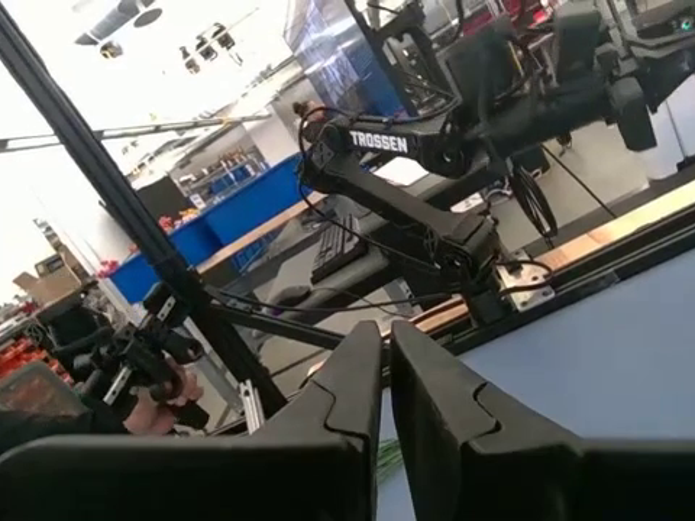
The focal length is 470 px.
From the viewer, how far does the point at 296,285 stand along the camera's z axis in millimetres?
1138

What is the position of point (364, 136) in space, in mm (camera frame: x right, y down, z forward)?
(22, -163, 619)

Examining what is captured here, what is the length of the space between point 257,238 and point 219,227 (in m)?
0.200

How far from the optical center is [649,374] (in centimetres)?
44.3

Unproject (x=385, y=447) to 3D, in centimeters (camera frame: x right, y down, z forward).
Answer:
(4.5, 22.1, 54.9)

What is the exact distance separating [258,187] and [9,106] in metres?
2.515

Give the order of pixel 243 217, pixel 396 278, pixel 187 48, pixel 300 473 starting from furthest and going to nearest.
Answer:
pixel 187 48, pixel 243 217, pixel 396 278, pixel 300 473

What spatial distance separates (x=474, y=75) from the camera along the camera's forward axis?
0.466 m

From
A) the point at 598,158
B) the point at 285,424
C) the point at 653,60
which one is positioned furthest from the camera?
the point at 598,158

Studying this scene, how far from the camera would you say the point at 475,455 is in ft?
0.180

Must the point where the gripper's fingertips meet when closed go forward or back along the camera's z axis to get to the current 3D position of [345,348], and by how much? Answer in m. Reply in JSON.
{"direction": "back", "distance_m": 0.022}

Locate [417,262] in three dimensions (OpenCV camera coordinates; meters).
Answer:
(0.152, 0.005, 1.025)

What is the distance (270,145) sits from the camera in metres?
4.483

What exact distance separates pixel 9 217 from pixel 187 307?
4.206 m

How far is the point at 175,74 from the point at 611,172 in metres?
3.614

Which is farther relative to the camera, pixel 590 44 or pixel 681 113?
pixel 681 113

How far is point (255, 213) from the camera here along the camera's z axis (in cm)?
240.8

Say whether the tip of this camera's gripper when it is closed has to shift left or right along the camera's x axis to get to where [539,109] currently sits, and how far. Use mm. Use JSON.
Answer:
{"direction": "right", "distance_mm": 178}

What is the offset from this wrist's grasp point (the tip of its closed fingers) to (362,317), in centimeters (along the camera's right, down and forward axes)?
(2.4, 10.7, 92.8)

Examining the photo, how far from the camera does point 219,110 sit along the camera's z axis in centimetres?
428.6

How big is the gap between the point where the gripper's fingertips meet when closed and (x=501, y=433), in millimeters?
52

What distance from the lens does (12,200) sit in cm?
388.4

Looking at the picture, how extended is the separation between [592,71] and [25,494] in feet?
1.654

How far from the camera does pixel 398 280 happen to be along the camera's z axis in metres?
1.067

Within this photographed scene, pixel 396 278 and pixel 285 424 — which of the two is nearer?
pixel 285 424

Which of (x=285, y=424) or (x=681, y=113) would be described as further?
(x=681, y=113)

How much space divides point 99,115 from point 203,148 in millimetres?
930
